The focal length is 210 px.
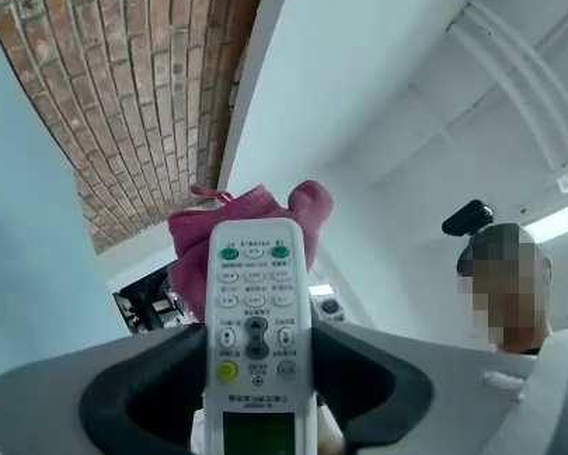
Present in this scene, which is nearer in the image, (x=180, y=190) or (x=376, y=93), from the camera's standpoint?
(x=180, y=190)

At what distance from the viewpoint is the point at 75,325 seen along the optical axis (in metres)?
0.22

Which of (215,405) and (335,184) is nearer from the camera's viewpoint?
(215,405)

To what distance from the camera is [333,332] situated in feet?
0.26

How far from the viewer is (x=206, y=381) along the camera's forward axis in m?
0.07

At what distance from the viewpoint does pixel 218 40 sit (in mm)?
502

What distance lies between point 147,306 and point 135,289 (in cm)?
22.7

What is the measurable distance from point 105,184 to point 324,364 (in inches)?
40.17

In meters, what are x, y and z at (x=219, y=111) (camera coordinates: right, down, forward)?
(-0.269, -0.503, 0.810)

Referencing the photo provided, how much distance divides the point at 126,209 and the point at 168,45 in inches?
34.51

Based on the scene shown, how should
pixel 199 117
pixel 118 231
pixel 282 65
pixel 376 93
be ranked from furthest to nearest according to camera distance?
pixel 376 93 → pixel 118 231 → pixel 199 117 → pixel 282 65

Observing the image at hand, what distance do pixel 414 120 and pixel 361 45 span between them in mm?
1430

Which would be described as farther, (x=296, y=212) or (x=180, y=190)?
(x=180, y=190)

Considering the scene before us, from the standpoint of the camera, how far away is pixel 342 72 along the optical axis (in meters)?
0.87

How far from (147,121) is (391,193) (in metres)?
2.55

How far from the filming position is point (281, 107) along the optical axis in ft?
2.79

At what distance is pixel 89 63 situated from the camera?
304mm

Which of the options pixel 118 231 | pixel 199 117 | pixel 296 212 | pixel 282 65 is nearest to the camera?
pixel 296 212

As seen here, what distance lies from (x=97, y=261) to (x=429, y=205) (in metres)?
2.75

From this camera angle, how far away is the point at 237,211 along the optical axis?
0.407 feet

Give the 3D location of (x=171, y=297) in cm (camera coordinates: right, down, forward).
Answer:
(-117.9, 75.8, 200.3)

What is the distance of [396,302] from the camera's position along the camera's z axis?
82.29 inches

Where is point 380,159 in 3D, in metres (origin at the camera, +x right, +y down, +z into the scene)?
(1.128, -0.771, 2.309)
